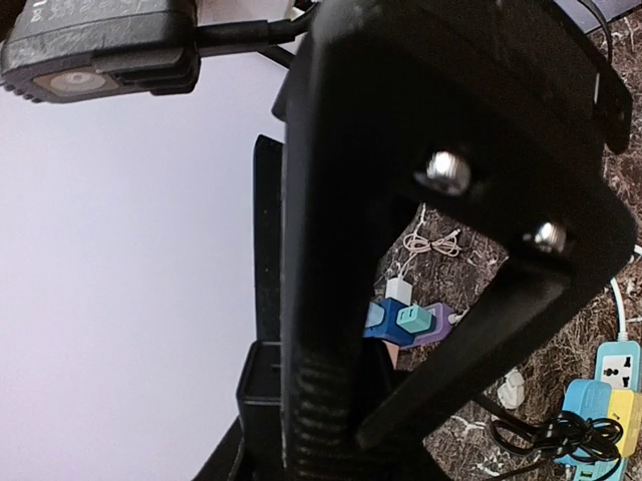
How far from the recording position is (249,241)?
2.245 ft

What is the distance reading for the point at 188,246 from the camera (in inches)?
24.59

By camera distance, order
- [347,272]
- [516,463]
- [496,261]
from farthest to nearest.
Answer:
[496,261] → [516,463] → [347,272]

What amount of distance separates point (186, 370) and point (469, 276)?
1.701ft

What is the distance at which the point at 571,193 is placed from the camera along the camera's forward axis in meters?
0.038

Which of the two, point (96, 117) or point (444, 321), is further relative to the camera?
point (96, 117)

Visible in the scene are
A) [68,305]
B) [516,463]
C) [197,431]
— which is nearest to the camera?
[516,463]

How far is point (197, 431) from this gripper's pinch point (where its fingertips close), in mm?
600

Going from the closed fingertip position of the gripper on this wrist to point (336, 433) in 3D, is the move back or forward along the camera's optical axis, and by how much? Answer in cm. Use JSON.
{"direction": "back", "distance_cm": 3.4}

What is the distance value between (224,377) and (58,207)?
0.451 meters

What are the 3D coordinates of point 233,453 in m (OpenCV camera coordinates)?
(-0.017, 0.046, 0.064)

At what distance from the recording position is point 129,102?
0.610 metres

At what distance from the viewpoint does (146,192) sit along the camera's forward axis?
604mm

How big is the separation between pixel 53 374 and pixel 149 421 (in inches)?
7.82

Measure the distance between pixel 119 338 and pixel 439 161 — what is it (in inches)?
25.17

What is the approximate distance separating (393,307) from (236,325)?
309 millimetres

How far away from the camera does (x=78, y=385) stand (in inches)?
18.86

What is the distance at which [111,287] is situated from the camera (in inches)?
21.45

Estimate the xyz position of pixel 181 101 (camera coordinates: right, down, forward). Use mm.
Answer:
(-284, -303, 664)

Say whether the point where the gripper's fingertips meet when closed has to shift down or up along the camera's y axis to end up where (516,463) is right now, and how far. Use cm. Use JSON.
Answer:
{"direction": "down", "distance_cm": 20.3}

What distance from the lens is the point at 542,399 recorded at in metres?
0.307

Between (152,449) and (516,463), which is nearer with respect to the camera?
(516,463)

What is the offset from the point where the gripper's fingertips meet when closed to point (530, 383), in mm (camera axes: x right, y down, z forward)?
(257, 115, 239)

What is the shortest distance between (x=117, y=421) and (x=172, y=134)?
0.570 meters

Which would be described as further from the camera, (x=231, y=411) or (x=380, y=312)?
(x=231, y=411)

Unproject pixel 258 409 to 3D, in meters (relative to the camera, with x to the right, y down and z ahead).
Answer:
(-0.011, 0.034, 0.064)

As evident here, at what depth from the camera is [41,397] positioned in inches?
17.27
